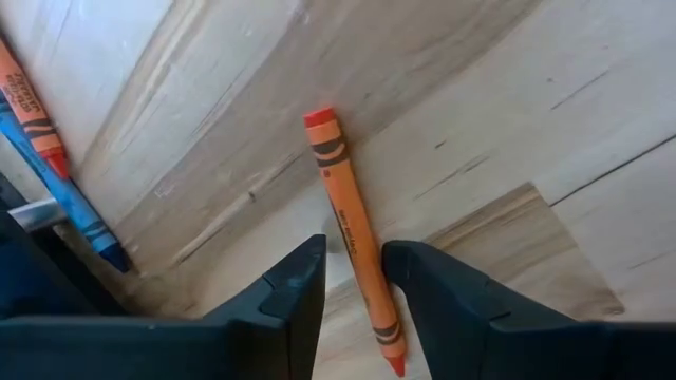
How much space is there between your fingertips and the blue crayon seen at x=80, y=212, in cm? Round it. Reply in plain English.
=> Distance from the fingertips to the blue crayon seen at x=80, y=212: 11 centimeters.
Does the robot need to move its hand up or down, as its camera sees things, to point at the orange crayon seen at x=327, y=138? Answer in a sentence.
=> Seen from the hand camera, aiming at the orange crayon seen at x=327, y=138 calls for a shift up.
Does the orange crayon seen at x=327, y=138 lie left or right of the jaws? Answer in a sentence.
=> Compared with the jaws, the orange crayon seen at x=327, y=138 is off to the left.
